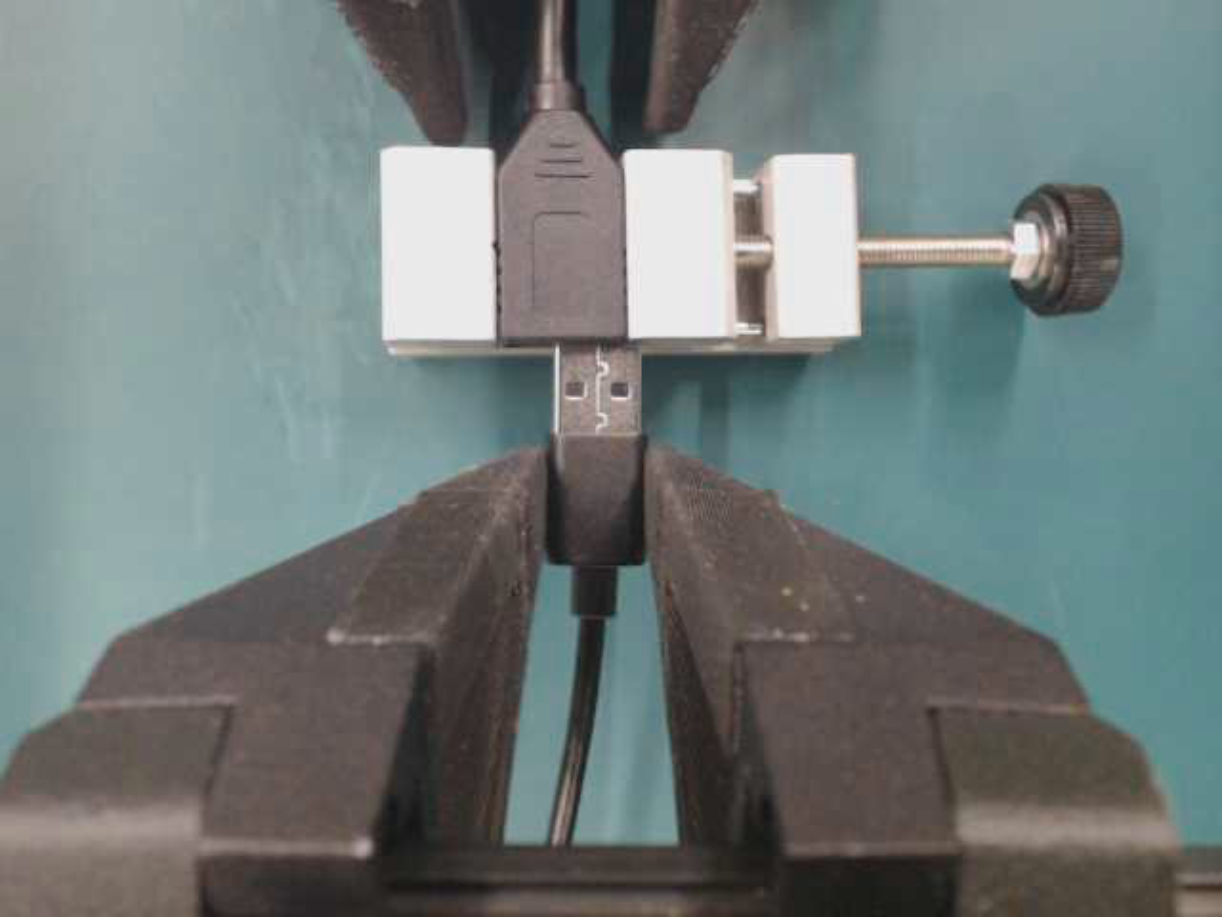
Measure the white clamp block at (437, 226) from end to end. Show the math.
Physical size ≈ 2.4 cm
Edge pixels: (437, 147), (439, 349)
Size in pixels = √((439 − 437)² + (349 − 147)²) = 202 px
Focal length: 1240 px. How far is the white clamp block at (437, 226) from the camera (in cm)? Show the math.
Distance = focal length × physical size ÷ size in pixels = 1240 × 2.4 ÷ 202 = 14.7 cm
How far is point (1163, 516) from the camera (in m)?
0.189
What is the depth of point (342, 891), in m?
0.071
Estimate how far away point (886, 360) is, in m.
0.186
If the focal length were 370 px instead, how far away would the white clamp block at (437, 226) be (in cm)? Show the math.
Distance = focal length × physical size ÷ size in pixels = 370 × 2.4 ÷ 202 = 4.4 cm
